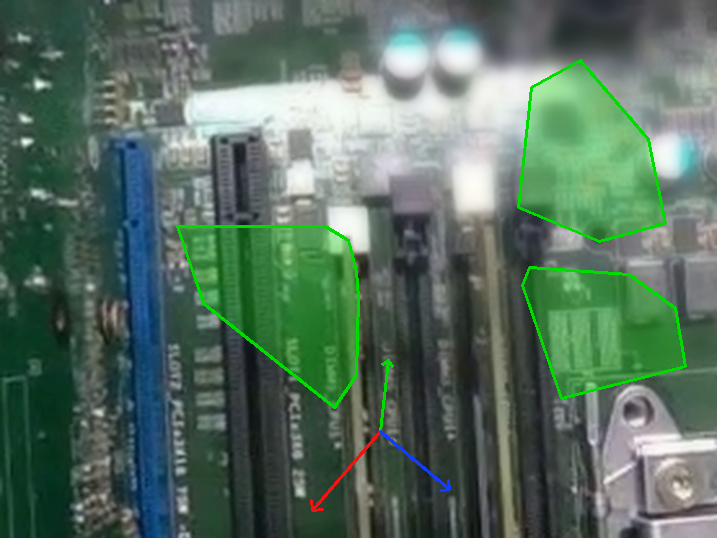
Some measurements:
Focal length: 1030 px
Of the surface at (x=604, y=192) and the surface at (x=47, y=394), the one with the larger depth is the surface at (x=604, y=192).
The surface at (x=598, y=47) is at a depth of 18.6 cm.
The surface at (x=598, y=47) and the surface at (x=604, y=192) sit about 2.7 cm from each other.
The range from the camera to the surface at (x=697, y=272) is 17.7 cm.
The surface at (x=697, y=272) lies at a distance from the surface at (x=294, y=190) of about 7.3 cm.
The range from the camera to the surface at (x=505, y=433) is 17.5 cm.
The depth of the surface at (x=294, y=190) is 18.3 cm.
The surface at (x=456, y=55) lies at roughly 17.7 cm from the camera.
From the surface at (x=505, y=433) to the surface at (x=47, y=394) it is 7.9 cm.
